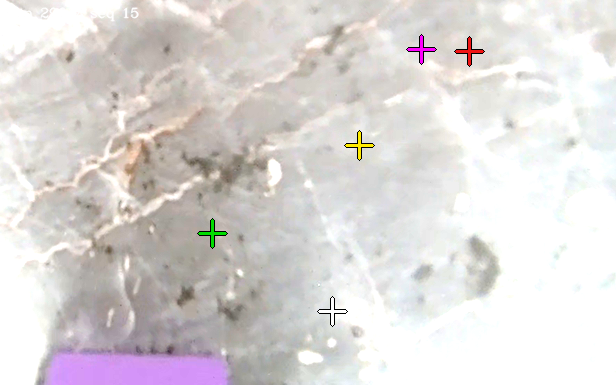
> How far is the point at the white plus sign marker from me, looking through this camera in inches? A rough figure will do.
4 inches
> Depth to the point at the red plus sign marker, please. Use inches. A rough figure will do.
3 inches
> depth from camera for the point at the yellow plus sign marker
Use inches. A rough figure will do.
3 inches
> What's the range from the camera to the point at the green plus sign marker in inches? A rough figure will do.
3 inches
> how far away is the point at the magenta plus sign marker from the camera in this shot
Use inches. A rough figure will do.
3 inches
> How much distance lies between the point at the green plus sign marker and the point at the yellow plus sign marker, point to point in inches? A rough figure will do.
1 inch
